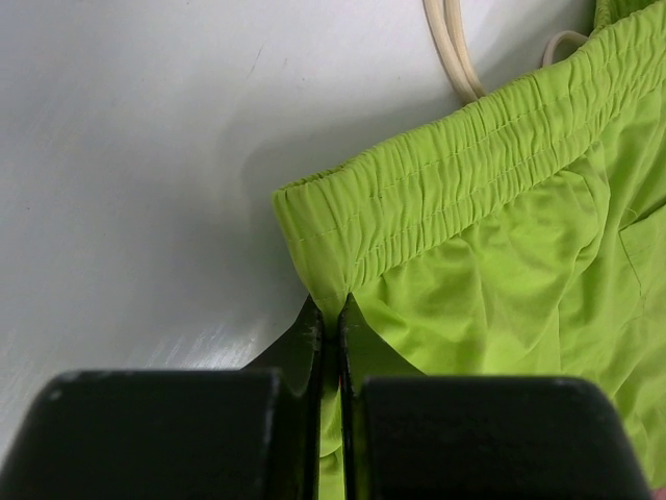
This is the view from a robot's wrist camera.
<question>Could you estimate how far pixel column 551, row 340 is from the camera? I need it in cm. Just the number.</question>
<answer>24.8</answer>
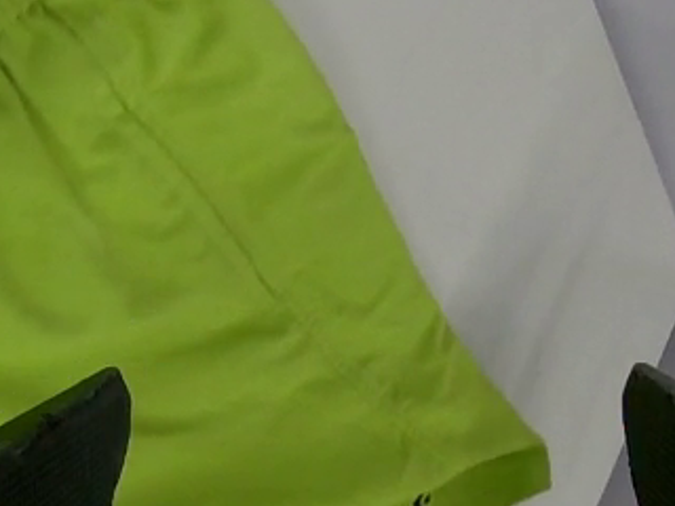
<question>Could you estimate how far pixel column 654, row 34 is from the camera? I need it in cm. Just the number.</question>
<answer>59.8</answer>
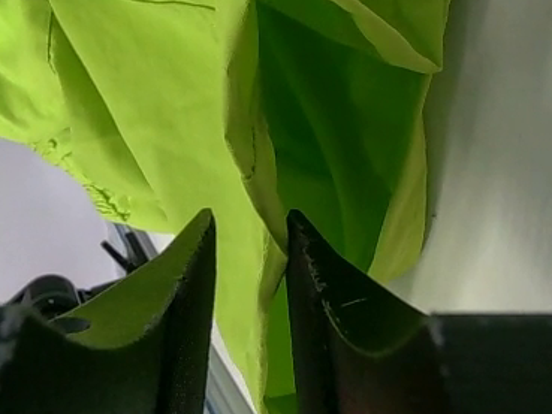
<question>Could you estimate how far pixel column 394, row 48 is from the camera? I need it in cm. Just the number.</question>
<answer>13.2</answer>
